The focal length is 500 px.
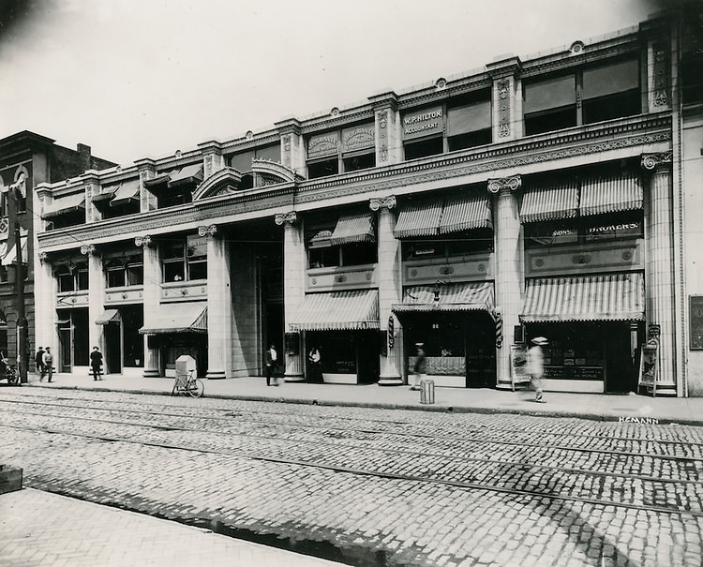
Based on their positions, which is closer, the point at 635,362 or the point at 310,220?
the point at 635,362

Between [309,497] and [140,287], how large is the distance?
2405 centimetres

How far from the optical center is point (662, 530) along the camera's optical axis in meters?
5.51

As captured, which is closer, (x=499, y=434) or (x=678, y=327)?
(x=499, y=434)

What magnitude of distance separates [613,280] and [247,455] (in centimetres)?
1344

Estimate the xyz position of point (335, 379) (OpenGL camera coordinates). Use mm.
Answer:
(-721, -4201, -22078)

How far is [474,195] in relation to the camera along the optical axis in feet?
62.4

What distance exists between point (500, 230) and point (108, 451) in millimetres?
14264

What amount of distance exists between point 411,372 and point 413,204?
6.72 m

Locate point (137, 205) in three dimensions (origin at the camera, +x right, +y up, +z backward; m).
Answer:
(-12.20, 4.43, -28.62)

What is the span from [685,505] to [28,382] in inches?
1139

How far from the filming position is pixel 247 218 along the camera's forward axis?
23625 mm

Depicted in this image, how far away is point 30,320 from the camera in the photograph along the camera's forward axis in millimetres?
32438

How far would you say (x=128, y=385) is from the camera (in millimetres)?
22938

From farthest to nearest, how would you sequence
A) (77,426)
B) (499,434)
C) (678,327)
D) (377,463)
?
(678,327) → (77,426) → (499,434) → (377,463)

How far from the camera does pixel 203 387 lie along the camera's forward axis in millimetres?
20328

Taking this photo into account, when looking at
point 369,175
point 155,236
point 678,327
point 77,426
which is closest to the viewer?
point 77,426

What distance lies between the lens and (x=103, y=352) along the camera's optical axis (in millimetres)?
28844

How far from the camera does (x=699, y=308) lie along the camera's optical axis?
1522 centimetres

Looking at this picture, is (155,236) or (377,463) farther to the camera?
(155,236)

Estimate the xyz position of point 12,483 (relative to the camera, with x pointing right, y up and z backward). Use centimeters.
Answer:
(-496, -292, -736)

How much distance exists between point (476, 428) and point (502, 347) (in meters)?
6.88

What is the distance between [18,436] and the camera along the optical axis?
39.8ft
